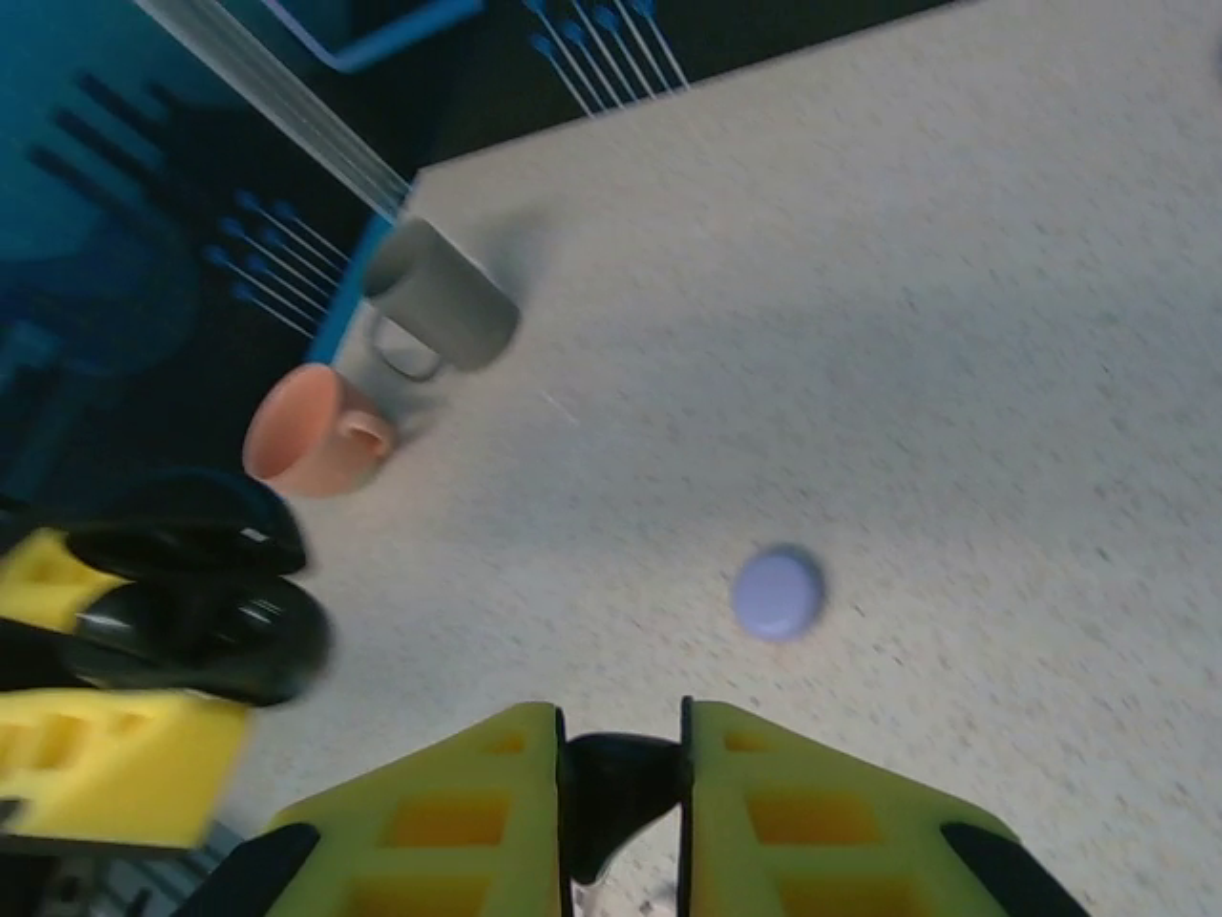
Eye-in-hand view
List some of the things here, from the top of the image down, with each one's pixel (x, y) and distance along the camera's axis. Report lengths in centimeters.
1. gray mug: [417, 279], 56.8 cm
2. pink mug: [314, 434], 70.2 cm
3. purple round lid: [778, 595], 39.7 cm

